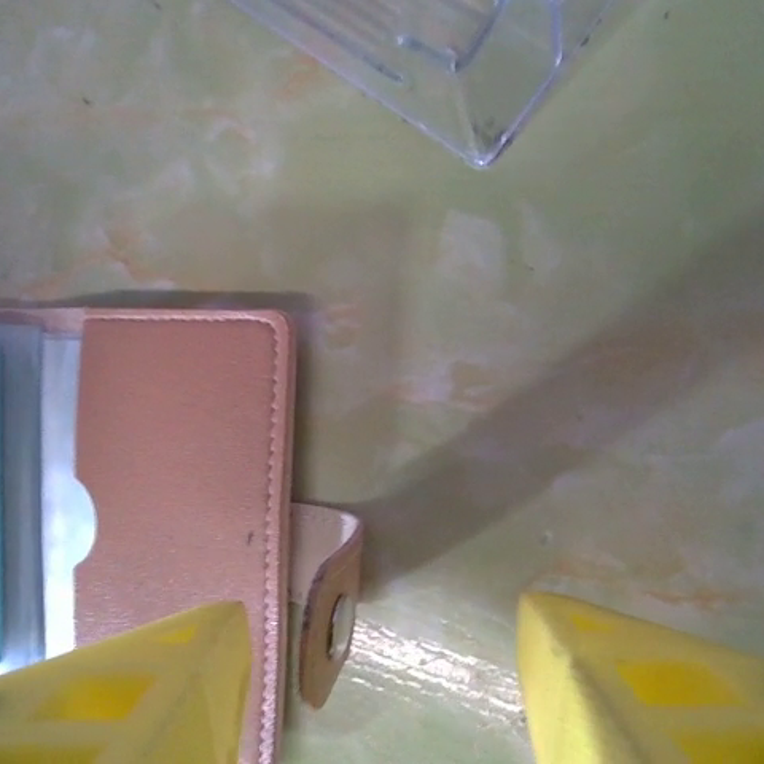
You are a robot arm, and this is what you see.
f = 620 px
The distance from the camera to the short strap at (x=328, y=613) is 120 mm.
With respect to the gripper tips, the lateral displacement of the short strap at (x=328, y=613) is 10 mm left.
